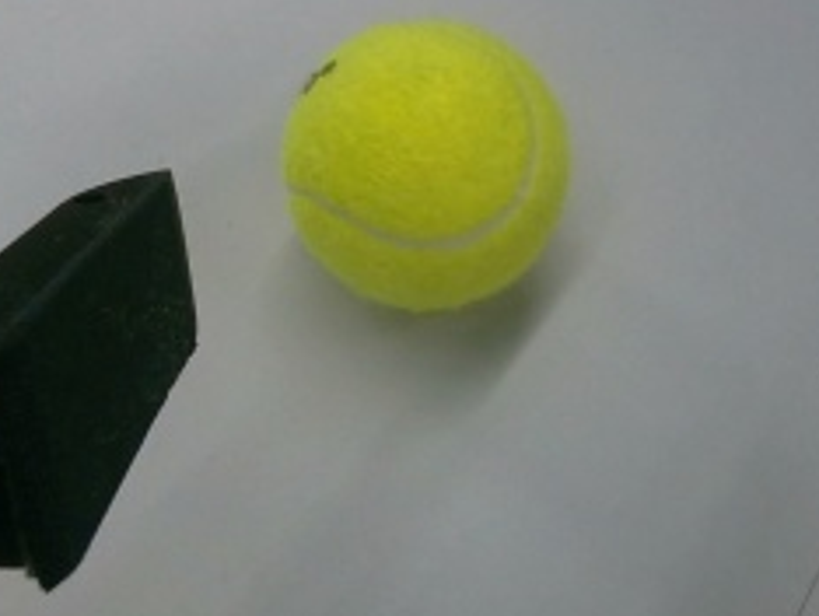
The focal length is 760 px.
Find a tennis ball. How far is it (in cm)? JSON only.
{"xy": [425, 141], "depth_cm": 14.6}
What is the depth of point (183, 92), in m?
0.22
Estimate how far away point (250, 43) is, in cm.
23.5
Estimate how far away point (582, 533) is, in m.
0.17
